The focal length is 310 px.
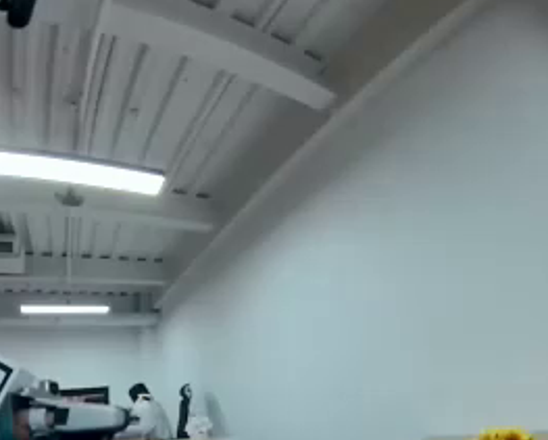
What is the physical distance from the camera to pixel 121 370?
4.253 metres

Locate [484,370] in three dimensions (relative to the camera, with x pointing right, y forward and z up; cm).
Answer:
(85.0, 101.5, -54.4)

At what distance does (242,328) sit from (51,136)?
6.771 ft

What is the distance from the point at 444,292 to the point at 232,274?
6.228 feet

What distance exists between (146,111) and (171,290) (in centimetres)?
252.0

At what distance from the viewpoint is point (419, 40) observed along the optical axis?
1434 mm

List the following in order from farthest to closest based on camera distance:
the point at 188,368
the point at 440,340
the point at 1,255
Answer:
the point at 188,368
the point at 1,255
the point at 440,340

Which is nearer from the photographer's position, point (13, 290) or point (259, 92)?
point (259, 92)

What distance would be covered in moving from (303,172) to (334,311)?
95.7 centimetres

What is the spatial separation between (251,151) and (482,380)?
2.155m

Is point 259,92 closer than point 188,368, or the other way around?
point 259,92

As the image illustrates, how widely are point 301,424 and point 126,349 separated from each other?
380.5 centimetres

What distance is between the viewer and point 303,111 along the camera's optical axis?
2074 mm

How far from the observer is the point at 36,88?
5.438ft

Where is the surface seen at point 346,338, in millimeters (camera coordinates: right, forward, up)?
(410, 1620, -638)

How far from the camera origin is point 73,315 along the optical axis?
13.287 ft

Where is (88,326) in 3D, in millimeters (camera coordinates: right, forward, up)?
(-2948, 4310, -1538)

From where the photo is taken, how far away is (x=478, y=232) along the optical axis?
1.181 metres

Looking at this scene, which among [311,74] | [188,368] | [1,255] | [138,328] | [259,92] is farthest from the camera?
[138,328]

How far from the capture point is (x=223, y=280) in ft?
9.423

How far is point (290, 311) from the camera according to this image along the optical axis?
6.708 ft

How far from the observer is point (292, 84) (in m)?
1.726

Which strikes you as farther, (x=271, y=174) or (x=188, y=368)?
(x=188, y=368)
